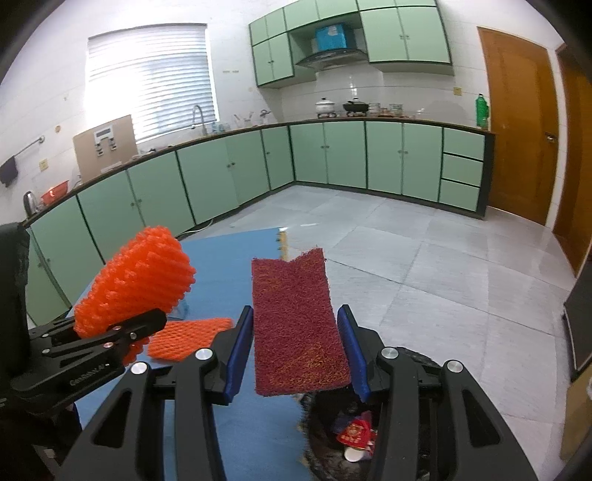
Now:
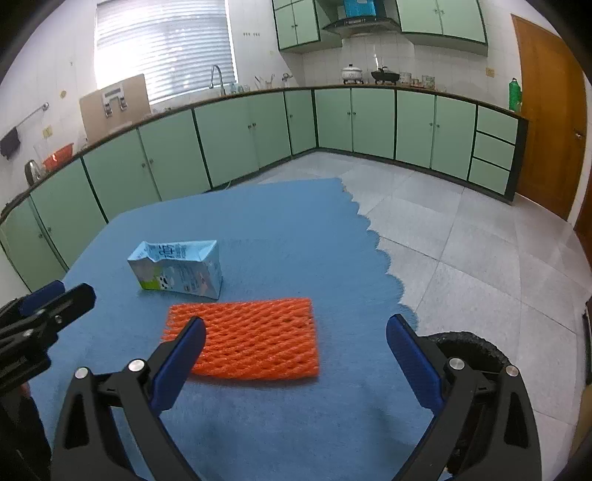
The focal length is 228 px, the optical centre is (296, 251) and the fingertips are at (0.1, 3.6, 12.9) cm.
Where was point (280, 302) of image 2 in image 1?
[214, 321]
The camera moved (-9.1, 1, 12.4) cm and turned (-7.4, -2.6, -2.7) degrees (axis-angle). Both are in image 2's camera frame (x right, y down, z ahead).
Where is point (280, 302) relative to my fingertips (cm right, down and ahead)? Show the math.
Same point in image 1: (214, 321)
Lens distortion: too large to triangulate
Depth by eye ≈ 18.4 cm
Right of the camera = (x - centre x) × depth / focal length = (280 - 296) × 18.4 / 228 = -1.3 cm
Down from the camera = (y - centre y) × depth / focal length = (302 - 251) × 18.4 / 228 = 4.1 cm
Offset = (right, down, depth) - fingertips = (-1.3, 4.1, 18.4) - (0.1, 3.6, 12.9) = (-1.4, 0.5, 5.5) cm
Would closing now pinch that exact spot? no
